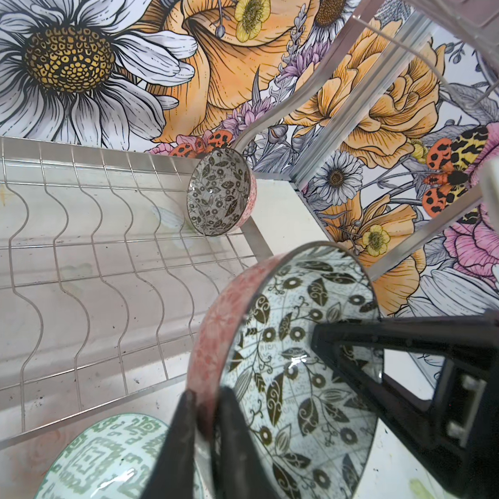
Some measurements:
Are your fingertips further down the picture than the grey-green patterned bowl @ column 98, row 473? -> no
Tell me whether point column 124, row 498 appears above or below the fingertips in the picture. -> below
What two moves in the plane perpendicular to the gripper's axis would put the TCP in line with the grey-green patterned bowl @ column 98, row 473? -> 8.6 cm left and 16.8 cm down
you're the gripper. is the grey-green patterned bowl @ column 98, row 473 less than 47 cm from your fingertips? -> yes
